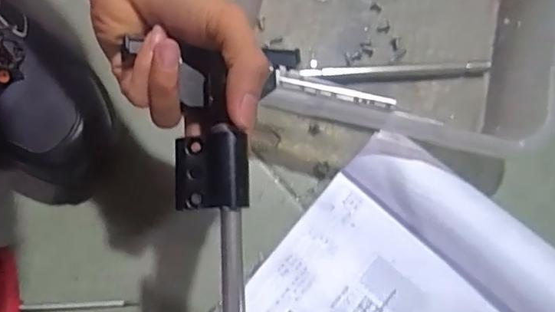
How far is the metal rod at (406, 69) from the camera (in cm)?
48.7
